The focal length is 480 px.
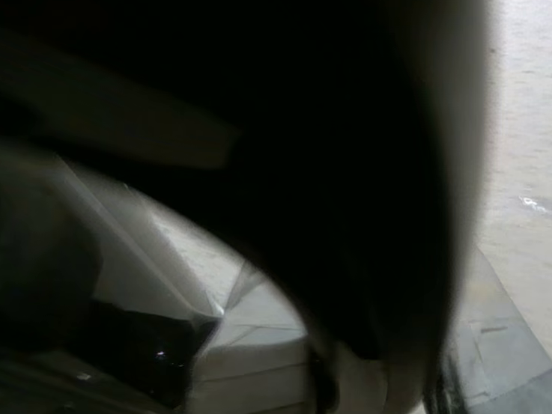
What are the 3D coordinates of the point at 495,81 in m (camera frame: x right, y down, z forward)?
(0.122, -0.070, 0.259)

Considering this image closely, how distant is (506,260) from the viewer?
0.705 ft

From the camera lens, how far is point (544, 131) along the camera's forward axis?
0.796 feet

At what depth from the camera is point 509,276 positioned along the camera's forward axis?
0.212m

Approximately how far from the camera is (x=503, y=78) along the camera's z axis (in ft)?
0.845

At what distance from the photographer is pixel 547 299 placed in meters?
0.207

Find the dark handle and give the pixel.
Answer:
(323,169)

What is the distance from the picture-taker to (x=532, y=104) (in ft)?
0.819

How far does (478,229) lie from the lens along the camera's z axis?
0.731 ft

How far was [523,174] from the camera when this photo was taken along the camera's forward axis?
0.233m
